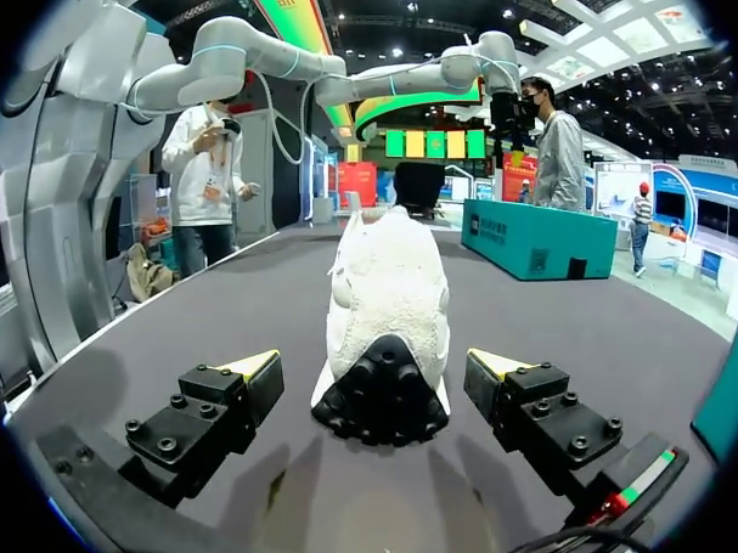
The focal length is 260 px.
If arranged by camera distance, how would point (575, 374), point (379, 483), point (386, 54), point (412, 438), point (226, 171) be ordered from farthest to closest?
point (386, 54)
point (226, 171)
point (575, 374)
point (412, 438)
point (379, 483)

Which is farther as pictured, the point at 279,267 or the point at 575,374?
the point at 279,267

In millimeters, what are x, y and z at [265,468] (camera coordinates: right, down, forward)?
(-59, 111, 109)

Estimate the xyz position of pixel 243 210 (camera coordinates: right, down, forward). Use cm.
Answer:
(-257.7, -131.7, 473.4)

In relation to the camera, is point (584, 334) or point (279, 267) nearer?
point (584, 334)

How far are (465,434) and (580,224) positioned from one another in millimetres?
477

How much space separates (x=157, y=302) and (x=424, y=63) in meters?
0.79

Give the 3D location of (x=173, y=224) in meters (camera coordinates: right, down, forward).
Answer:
(-0.970, -0.242, 0.988)

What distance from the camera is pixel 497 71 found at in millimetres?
408

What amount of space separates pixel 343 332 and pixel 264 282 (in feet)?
1.05

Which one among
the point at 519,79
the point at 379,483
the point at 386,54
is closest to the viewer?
the point at 379,483

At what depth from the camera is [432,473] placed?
0.364 feet

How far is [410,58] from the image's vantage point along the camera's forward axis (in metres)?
4.62

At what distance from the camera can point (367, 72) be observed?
57.0cm

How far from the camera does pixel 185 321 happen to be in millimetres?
260

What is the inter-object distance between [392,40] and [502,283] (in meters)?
6.41

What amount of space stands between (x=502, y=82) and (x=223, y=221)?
50.78 inches

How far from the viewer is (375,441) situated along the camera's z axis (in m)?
0.14

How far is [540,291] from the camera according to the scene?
37.0 centimetres

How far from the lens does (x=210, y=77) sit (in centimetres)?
29.9

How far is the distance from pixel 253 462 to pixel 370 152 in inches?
291.33

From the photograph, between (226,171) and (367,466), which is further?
(226,171)

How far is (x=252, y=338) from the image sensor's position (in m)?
0.24
